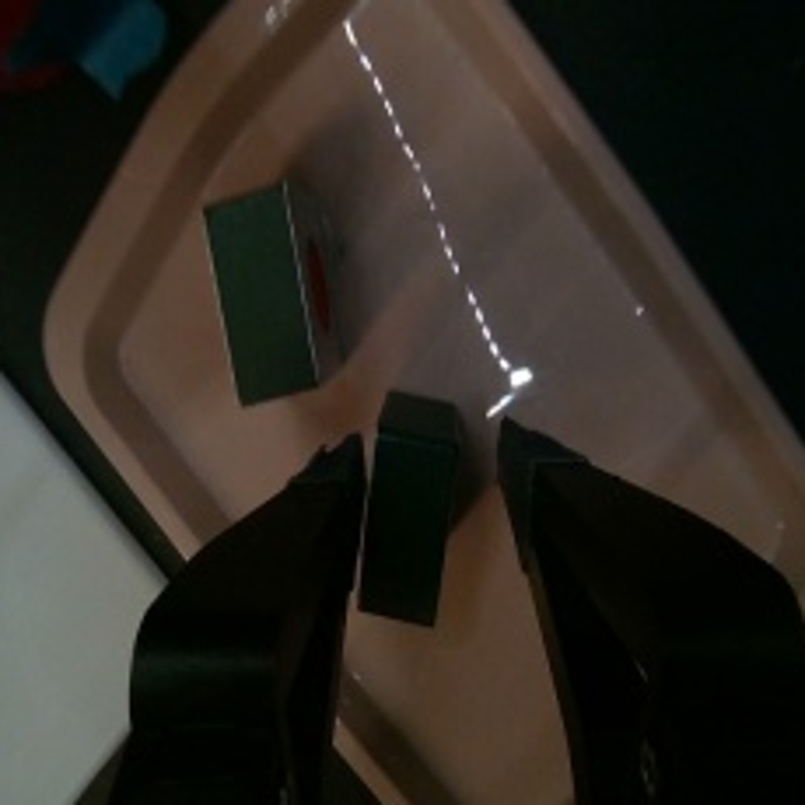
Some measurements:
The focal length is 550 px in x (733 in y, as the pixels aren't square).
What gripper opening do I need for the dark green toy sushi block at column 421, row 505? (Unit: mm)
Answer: Approximately 20 mm.
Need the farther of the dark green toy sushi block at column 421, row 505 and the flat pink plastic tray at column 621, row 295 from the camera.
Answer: The flat pink plastic tray is further away.
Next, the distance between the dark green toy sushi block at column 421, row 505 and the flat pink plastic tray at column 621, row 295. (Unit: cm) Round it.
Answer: That's roughly 8 cm.
